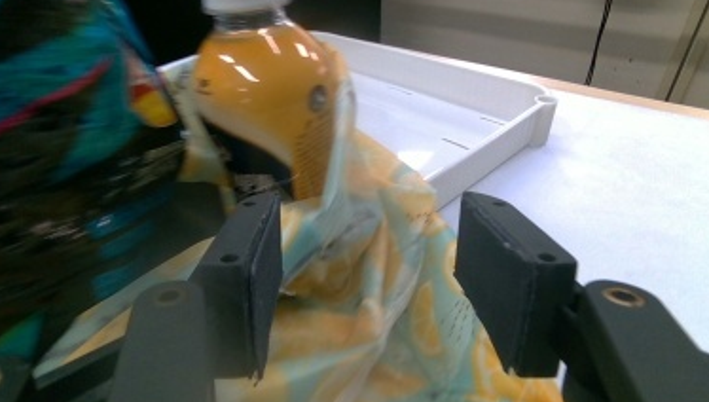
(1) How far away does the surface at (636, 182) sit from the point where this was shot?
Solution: 0.292m.
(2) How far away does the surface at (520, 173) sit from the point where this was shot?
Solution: 0.309m.
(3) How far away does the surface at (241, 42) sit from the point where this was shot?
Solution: 0.147m.
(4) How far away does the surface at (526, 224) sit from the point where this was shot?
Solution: 0.085m.
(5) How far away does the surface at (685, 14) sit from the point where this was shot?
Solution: 1.167m.
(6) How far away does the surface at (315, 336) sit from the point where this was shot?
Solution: 0.139m.
